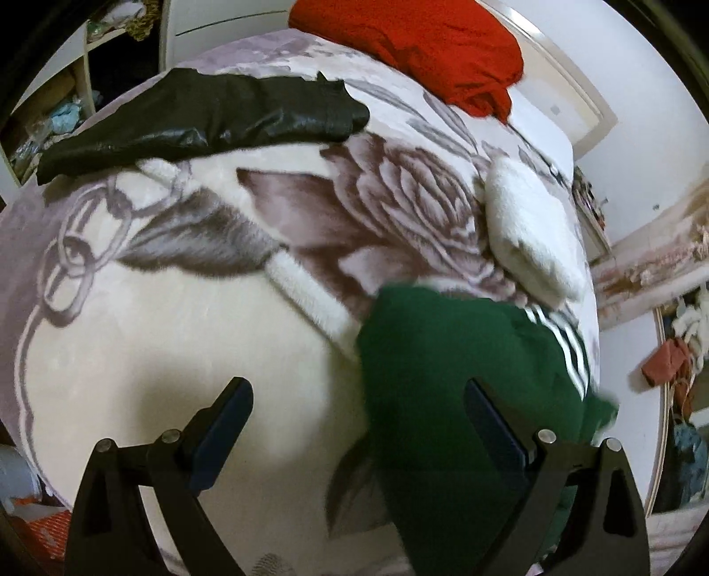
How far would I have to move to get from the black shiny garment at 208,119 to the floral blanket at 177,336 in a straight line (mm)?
279
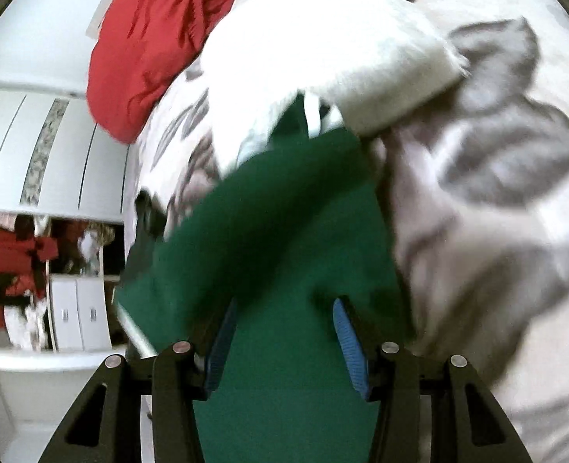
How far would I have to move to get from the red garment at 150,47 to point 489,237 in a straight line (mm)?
889
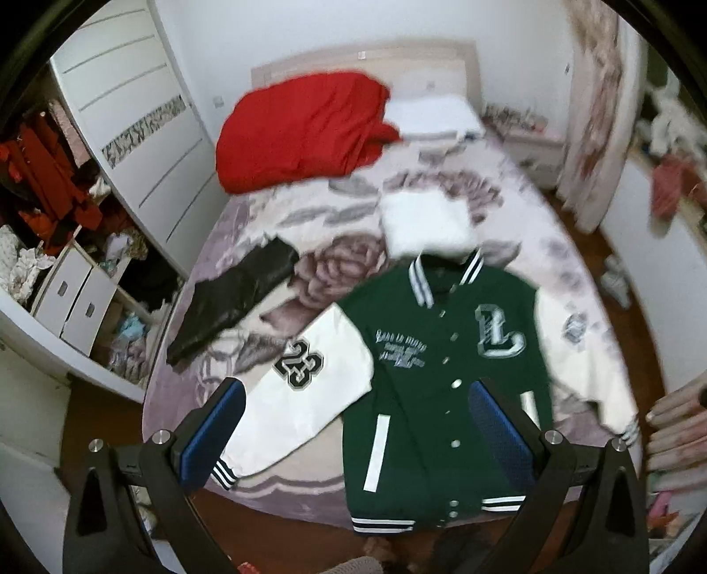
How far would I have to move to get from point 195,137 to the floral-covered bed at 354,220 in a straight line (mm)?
1472
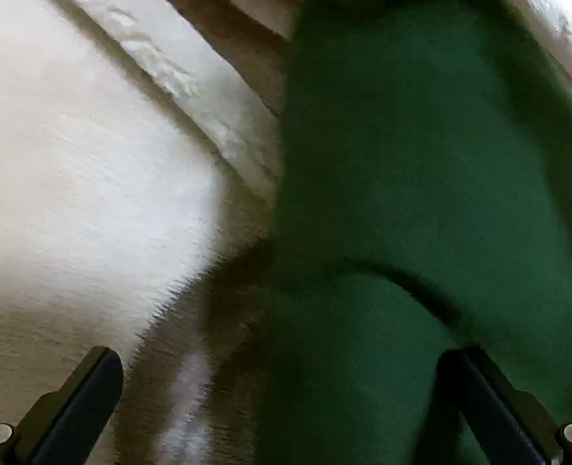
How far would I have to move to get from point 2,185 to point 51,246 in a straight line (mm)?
30
